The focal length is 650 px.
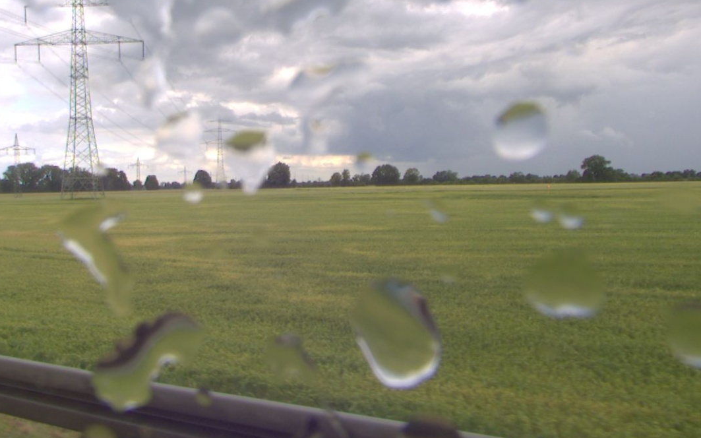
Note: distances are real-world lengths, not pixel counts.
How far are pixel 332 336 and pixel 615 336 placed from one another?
5.45 m

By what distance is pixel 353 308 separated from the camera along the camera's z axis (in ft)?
50.6

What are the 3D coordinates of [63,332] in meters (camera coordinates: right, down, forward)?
(-5.44, 2.08, 11.69)

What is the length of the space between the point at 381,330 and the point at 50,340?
6391mm

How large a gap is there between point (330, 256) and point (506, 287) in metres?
9.79

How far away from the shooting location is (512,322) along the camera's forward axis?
1421 cm

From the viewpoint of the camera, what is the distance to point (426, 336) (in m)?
12.9

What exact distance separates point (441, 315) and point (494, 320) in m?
1.13

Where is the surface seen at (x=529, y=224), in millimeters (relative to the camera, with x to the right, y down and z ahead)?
(12262, 362, 47425)

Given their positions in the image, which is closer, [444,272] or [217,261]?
[444,272]

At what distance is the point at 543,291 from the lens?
18.7 metres

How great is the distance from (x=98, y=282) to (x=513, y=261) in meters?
15.5

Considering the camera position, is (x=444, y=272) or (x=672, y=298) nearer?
(x=672, y=298)

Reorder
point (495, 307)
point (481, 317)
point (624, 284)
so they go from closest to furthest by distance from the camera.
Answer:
1. point (481, 317)
2. point (495, 307)
3. point (624, 284)

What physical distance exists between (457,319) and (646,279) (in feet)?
31.3

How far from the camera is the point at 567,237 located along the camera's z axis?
118 ft

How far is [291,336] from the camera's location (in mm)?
12422

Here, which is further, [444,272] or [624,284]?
[444,272]

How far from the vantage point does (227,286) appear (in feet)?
60.0

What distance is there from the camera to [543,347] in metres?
12.0

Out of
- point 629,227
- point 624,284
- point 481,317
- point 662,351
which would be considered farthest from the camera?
point 629,227

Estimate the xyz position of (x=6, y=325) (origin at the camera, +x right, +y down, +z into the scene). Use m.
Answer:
(-6.89, 2.07, 12.21)

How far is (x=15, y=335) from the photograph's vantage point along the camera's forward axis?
11.6 metres
